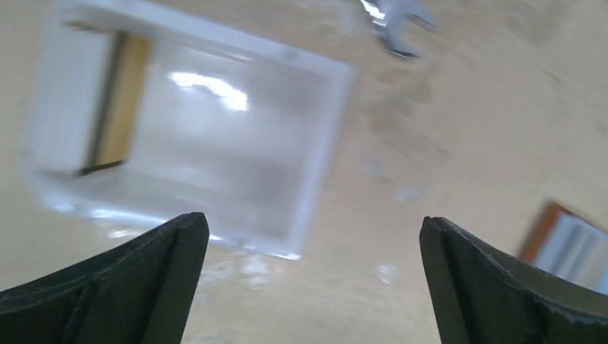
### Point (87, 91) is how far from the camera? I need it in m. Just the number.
0.231

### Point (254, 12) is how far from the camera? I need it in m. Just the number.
0.284

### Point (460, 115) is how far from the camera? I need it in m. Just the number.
0.315

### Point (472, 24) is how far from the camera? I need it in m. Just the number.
0.302

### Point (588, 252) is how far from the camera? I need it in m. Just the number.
0.339

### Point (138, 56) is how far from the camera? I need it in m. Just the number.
0.268

